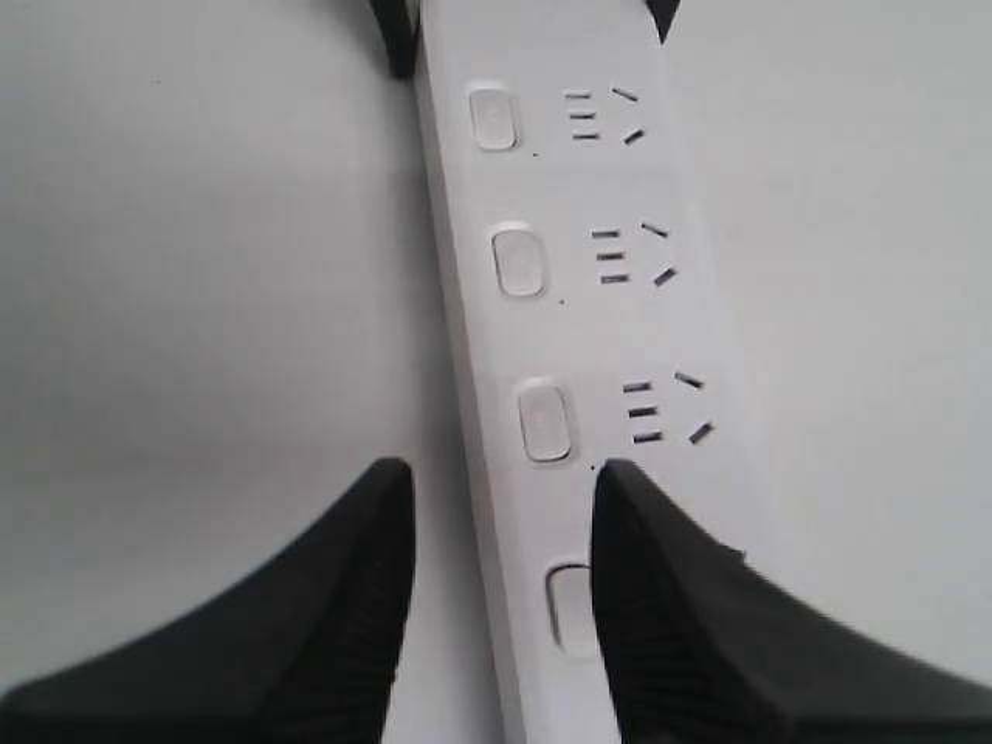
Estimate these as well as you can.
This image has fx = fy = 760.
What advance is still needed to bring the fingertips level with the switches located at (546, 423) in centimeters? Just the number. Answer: 6.2
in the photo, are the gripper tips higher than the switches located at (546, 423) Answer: no
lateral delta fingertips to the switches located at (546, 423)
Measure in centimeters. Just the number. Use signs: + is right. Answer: 1.1
